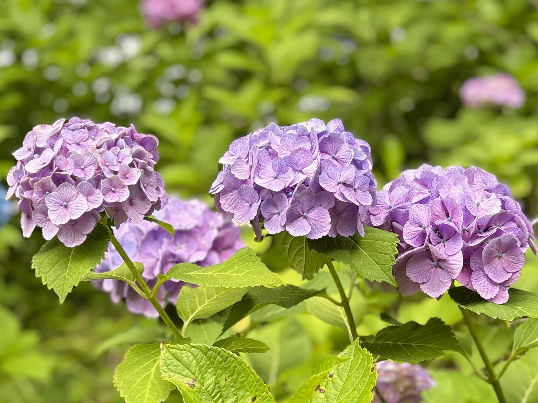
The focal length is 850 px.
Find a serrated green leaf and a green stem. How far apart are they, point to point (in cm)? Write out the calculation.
Serrated green leaf: pixel (227, 272), depth ≈ 77.4 cm
Green stem: pixel (142, 284), depth ≈ 80.7 cm
Offset across the image ≈ 8.3 cm
Depth offset = 80.7 − 77.4 = 3.3 cm
Straight-line distance = √(offset across the image² + depth offset²) = √(8.3² + 3.3²) = 8.9 cm
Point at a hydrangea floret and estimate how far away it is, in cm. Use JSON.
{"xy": [298, 180], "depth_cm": 75.3}
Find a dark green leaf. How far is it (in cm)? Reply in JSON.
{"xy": [266, 298], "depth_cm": 81.4}
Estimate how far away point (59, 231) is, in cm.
76.1
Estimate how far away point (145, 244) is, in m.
0.951
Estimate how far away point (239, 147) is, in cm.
79.3
